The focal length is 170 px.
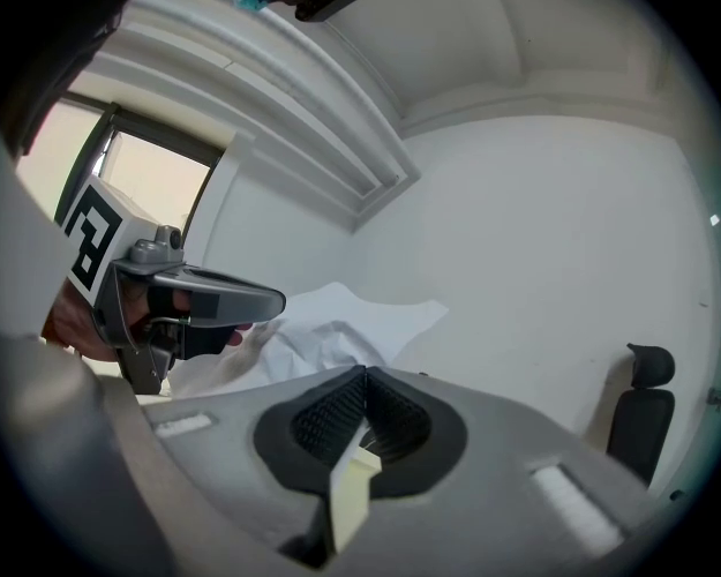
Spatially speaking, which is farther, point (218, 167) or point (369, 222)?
point (369, 222)

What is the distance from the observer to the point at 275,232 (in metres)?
1.00

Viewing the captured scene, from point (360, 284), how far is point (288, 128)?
120.3 centimetres

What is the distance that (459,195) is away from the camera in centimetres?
85.2

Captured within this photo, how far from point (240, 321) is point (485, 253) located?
0.95 m

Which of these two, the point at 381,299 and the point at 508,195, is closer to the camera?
the point at 508,195

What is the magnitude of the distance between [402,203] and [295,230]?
0.75 metres

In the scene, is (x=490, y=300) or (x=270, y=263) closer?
(x=490, y=300)

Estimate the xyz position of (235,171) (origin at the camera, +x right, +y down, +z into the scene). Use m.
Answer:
(-0.678, -0.632, 0.714)

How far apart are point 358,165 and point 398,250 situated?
2.491 feet

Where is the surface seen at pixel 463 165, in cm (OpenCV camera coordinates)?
(63.5, -75.6, 84.6)

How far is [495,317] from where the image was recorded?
66.3 cm

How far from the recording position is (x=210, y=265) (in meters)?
0.77

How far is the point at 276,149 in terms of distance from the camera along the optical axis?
86.1 cm

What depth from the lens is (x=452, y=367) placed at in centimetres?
74.7

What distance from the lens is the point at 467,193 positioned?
819 millimetres

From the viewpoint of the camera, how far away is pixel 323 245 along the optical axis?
1.26 m

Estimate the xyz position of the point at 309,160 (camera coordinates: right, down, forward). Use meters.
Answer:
(-0.357, -0.894, 1.032)

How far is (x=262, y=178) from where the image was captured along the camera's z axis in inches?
33.95

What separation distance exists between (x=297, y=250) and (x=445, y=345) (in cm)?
105.8

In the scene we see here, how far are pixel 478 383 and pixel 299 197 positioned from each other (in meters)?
1.47
